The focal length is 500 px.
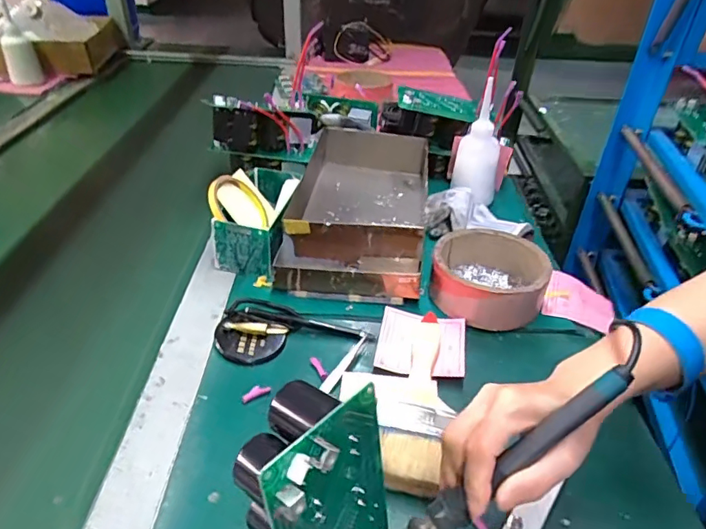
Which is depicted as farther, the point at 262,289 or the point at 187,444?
the point at 262,289

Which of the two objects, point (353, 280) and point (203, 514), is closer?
point (203, 514)

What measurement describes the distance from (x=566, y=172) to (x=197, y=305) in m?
1.021

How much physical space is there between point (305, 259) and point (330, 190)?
17.7cm

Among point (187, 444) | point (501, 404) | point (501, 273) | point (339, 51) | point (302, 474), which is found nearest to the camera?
point (302, 474)

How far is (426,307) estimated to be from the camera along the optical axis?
538 millimetres

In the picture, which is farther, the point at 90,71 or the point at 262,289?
the point at 90,71

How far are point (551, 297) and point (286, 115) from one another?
424mm

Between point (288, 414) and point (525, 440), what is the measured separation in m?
0.139

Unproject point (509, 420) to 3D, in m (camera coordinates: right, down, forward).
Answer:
(0.090, 0.090, 0.288)

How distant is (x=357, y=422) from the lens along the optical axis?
272 millimetres

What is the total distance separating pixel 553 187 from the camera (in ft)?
4.104

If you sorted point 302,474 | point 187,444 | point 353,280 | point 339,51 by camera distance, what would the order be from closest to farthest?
1. point 302,474
2. point 187,444
3. point 353,280
4. point 339,51

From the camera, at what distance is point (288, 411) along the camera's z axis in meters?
0.292

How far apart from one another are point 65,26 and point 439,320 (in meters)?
1.097

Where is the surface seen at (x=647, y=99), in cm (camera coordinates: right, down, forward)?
(46.6, -26.1, 80.6)

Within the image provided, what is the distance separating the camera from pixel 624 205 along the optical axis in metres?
0.882

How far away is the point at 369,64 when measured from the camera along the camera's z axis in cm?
131.0

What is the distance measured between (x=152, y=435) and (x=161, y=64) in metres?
1.120

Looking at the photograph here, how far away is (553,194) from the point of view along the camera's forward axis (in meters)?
1.254

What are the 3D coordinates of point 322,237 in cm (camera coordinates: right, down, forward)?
(-3.4, -3.0, 56.6)

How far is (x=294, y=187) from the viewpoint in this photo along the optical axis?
656 mm

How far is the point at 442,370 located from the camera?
470 mm
